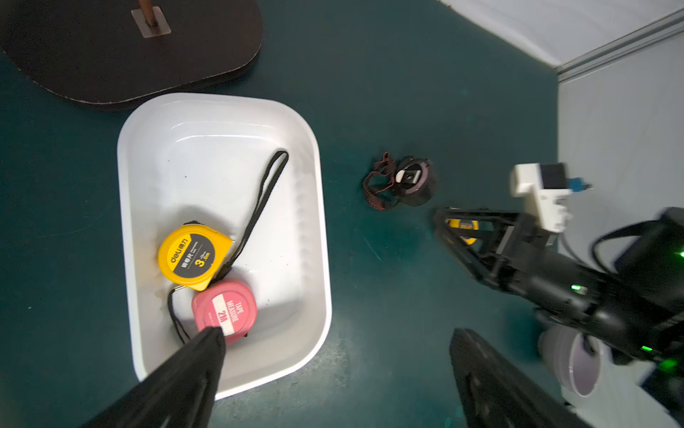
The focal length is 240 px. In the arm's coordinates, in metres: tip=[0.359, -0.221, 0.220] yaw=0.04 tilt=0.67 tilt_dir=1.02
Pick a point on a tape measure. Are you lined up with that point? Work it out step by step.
Tape measure: at (193, 250)
Spot straight below the gripper: (267, 266)
Error right in the image ≈ -0.073 m
Error up in the image ≈ 0.023 m
Image right, in the arm's axes = (cos(yaw), sin(yaw)) = (cos(0.04), sin(0.04)) = (0.999, 0.040)
Image up, in the arm's axes = (-sin(yaw), cos(yaw)) = (-0.040, 0.999)
Move = error right × image right + error up × image up = -0.073 × (0.999, 0.040) + 0.023 × (-0.040, 0.999) = (-0.074, 0.020) m
Goal = tip + move = (0.359, -0.221) + (-0.074, 0.020) = (0.285, -0.201) m
Length of the move = √((-0.074)² + 0.020²) = 0.077 m
Lined up (within 0.02 m)? 0.077 ≥ 0.02, so no
